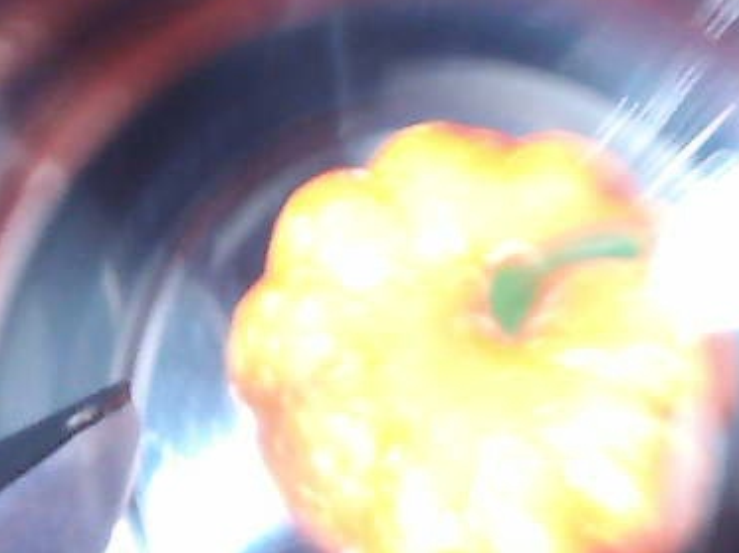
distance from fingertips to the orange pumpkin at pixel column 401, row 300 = 18 mm
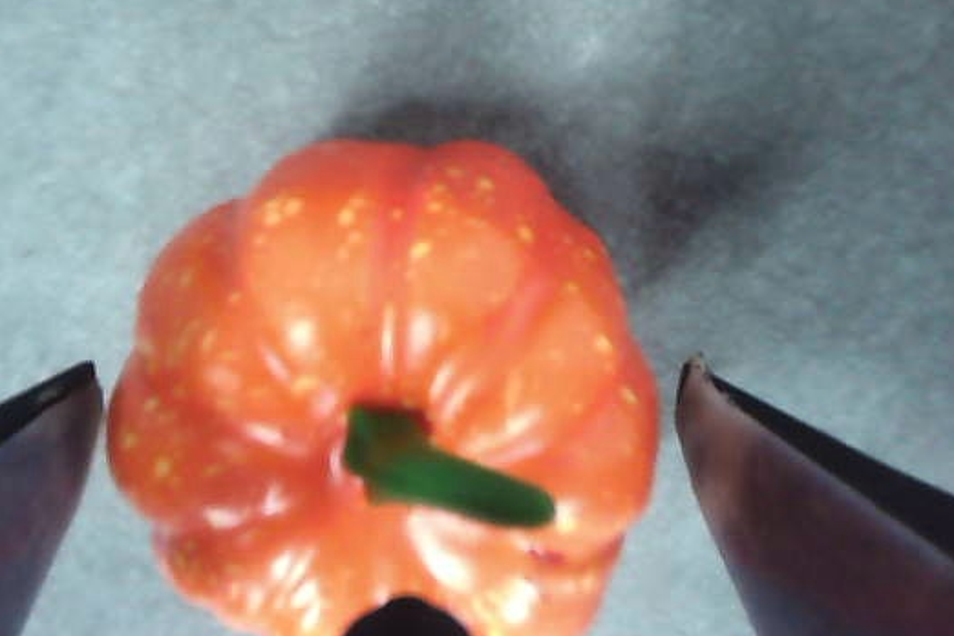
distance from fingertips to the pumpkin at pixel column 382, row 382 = 39 mm
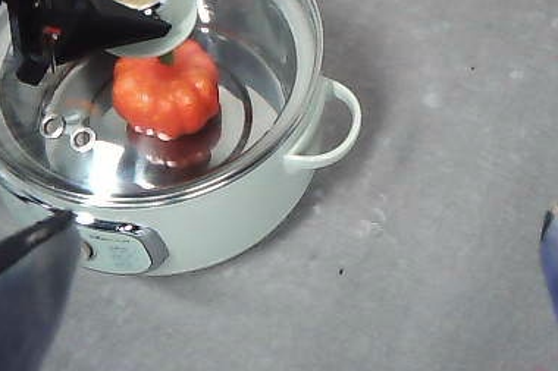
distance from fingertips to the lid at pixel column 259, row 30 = 410 mm
